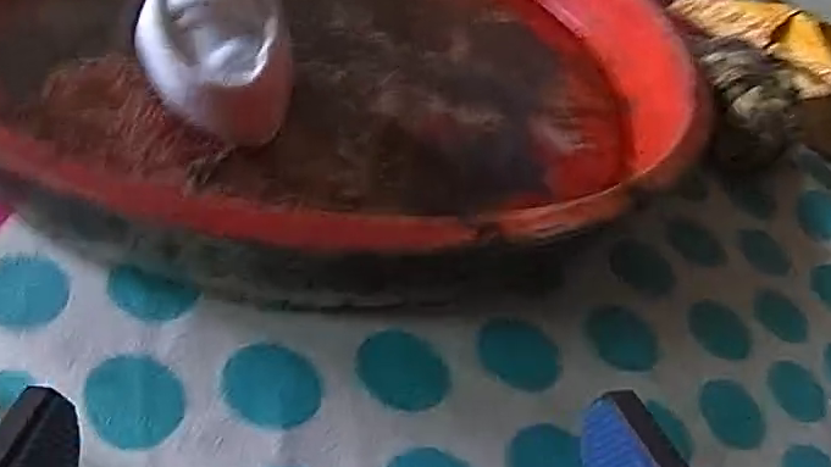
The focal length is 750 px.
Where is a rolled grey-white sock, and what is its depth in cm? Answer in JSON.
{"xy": [215, 43], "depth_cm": 22.1}
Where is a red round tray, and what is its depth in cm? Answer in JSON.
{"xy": [646, 45], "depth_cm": 30.2}
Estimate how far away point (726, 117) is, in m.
0.261
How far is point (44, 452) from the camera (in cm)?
9.5
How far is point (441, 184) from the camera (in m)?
0.243
